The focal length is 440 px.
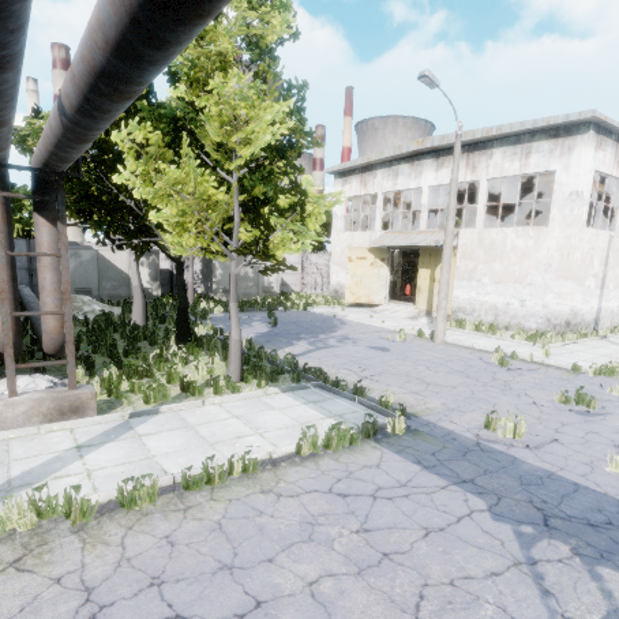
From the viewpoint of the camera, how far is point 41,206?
978cm

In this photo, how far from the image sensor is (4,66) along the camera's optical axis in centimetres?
368

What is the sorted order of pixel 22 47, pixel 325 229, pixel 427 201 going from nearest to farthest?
pixel 22 47 → pixel 427 201 → pixel 325 229

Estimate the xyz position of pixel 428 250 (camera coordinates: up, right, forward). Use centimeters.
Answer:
(357, 745, 2718)

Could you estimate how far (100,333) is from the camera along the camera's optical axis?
55.1 ft

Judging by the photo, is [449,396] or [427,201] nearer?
[449,396]

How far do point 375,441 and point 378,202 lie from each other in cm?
2483

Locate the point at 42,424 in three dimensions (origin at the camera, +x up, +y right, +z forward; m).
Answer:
(-2.26, -5.13, 8.45)

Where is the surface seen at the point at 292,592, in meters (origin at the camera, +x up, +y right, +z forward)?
(-2.99, -0.17, 4.40)

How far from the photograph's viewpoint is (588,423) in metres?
9.65

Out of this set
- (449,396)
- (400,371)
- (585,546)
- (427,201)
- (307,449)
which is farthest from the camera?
(427,201)

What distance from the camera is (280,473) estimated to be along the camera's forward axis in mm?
6913

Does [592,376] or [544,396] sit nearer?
[544,396]

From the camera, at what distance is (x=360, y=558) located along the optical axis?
495cm

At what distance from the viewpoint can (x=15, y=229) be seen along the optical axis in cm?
3426

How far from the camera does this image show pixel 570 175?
797 inches

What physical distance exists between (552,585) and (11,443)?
859 cm

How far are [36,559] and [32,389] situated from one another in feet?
18.9

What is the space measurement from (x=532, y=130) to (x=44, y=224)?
70.3 feet

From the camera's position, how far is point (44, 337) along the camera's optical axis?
1021 centimetres

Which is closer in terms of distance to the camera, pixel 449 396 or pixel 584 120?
pixel 449 396

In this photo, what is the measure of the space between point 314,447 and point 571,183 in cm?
1922

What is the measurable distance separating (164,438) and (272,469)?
7.81 feet
